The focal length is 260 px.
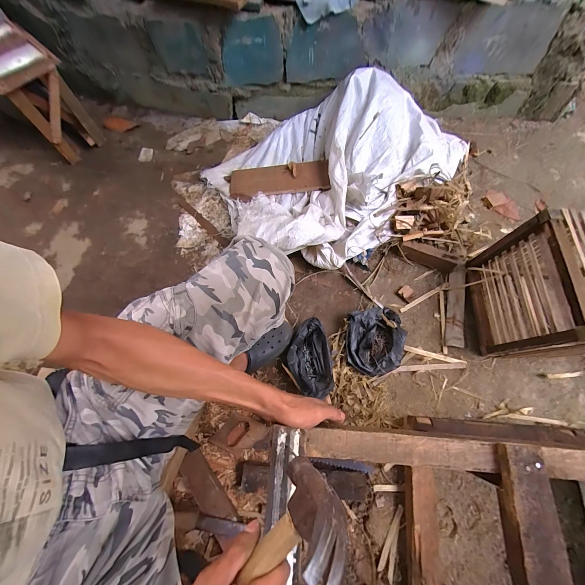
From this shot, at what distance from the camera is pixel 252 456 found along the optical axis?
70.5cm

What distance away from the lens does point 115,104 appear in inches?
44.94

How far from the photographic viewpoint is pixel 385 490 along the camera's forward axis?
66.3cm

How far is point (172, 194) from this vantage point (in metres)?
1.035

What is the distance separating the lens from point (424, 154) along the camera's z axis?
94.2cm

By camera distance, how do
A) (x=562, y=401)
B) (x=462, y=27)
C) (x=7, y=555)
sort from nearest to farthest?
1. (x=7, y=555)
2. (x=562, y=401)
3. (x=462, y=27)

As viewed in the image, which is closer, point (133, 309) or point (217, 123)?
point (133, 309)

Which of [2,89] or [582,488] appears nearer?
[582,488]

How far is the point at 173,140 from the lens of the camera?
1.123 metres

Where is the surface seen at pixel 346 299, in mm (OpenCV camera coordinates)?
(181, 23, 871)

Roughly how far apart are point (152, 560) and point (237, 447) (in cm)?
33.9

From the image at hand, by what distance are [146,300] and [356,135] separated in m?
0.903

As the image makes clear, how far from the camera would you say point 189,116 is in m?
1.176

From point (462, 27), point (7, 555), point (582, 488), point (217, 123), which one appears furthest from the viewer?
point (217, 123)

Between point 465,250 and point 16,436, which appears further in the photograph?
point 465,250

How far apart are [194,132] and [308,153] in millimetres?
538

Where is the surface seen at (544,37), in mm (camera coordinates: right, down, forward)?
(899, -913, 935)

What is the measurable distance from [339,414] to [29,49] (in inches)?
53.18

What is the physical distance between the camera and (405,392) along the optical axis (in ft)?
2.472

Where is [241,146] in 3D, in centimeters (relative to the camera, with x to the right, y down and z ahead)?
(-21.7, -62.5, 112.2)

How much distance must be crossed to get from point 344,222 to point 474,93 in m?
0.850

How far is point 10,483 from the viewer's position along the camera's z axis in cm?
21.8

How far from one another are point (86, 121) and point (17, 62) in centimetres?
21.6
